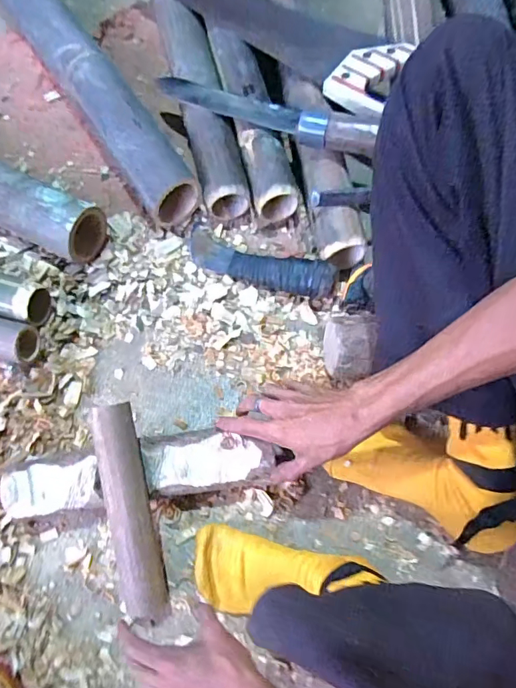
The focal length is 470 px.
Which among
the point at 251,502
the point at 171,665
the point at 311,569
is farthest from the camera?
the point at 251,502

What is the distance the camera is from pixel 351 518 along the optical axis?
1.769 ft

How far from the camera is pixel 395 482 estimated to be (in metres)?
0.511

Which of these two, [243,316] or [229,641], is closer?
[229,641]

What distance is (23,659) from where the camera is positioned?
44.7 cm

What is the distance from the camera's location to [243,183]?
2.100ft

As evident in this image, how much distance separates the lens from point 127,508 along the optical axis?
0.464 metres

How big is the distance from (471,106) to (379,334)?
224 millimetres

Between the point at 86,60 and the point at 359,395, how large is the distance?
568 millimetres

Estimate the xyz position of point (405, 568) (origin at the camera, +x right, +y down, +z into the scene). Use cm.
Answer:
(16.8, 26.0, 51.7)

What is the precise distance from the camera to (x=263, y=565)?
47.2 cm

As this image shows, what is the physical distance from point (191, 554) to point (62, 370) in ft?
0.927

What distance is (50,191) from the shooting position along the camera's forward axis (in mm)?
600

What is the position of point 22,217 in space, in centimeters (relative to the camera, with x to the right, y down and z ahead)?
(-29.0, -14.8, 58.7)

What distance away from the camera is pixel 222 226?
67.0 centimetres

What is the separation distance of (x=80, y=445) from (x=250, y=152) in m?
0.438

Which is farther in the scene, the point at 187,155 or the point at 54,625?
the point at 187,155

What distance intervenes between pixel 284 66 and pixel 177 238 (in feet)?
0.867

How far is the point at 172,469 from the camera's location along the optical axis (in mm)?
494

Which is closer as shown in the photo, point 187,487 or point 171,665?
point 171,665

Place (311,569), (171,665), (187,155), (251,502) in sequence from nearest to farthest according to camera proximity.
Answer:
(171,665) → (311,569) → (251,502) → (187,155)

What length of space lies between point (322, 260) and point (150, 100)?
371mm

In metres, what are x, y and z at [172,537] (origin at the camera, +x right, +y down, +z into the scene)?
(-0.102, 0.232, 0.519)
